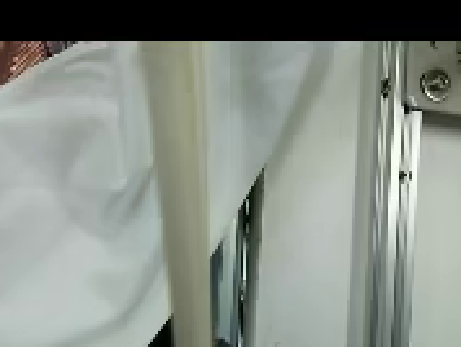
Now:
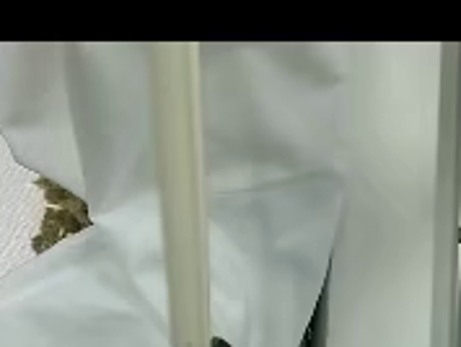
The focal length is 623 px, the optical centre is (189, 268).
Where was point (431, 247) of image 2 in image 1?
[356, 98]
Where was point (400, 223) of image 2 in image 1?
[329, 75]
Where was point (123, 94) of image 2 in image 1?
out of view
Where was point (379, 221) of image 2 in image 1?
[310, 72]
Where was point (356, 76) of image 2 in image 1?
out of view
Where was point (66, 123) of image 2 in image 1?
out of view
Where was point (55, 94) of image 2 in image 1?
out of view
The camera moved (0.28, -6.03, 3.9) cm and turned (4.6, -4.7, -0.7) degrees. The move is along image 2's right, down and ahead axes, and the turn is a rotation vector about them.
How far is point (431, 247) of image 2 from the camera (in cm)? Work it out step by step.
In image 1: (356, 98)
Lens distortion: small
Corrected for the turn = (356, 98) rotated by (-4.6, 4.7, 0.7) degrees = (410, 149)
Shift in y = 149 − 247 = -98 px
Pixels from centre = 149 − 268 = -119 px
Depth = (focal length × move down − pixels from centre × move ahead) / shift = (623 × (-6.03) − (-119) × 3.9) / (-98) = (-3756.69 − (-464.1)) / (-98) = -3292.59 / (-98) = 33.6 cm
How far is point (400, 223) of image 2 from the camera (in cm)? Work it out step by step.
In image 1: (329, 75)
Lens distortion: small
Corrected for the turn = (329, 75) rotated by (-4.6, 4.7, 0.7) degrees = (382, 127)
Shift in y = 127 − 223 = -96 px
Pixels from centre = 127 − 268 = -141 px
Depth = (focal length × move down − pixels from centre × move ahead) / shift = (623 × (-6.03) − (-141) × 3.9) / (-96) = (-3756.69 − (-549.9)) / (-96) = -3206.79 / (-96) = 33.4 cm
